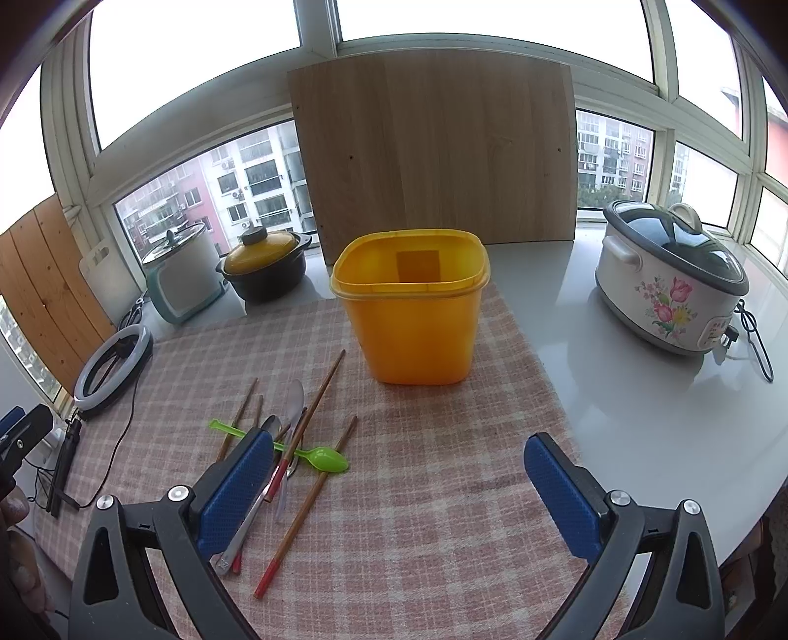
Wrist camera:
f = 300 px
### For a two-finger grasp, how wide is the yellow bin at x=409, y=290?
The physical width of the yellow bin at x=409, y=290 comes out to 12.6 centimetres.

